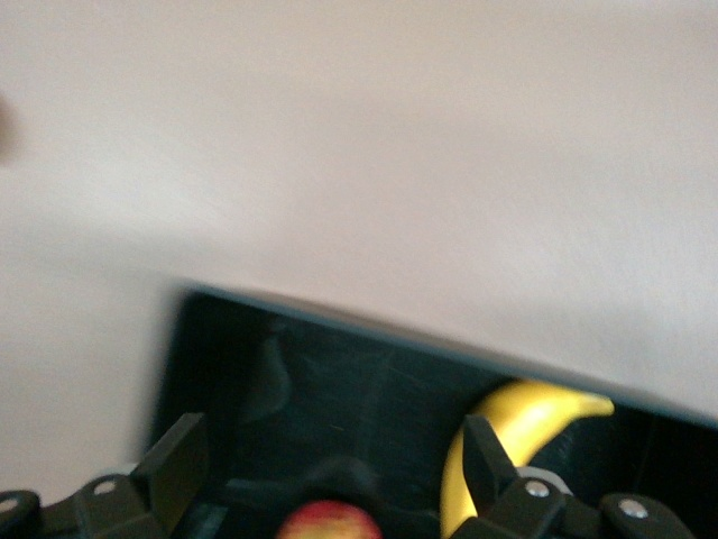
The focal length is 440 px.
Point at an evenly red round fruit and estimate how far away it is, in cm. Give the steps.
Location: (328, 519)
Endpoints: (287, 519), (371, 519)
Size in the image = 371 − 287 = 84 px
Actual size ≈ 5.5 cm
Distance = focal length × actual size ÷ size in the image = 440 × 5.5 ÷ 84 = 28.8 cm
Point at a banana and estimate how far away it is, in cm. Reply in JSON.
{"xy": [527, 412], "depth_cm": 27.8}
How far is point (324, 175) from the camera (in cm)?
30.1
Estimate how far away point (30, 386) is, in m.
0.318
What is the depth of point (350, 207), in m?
0.302
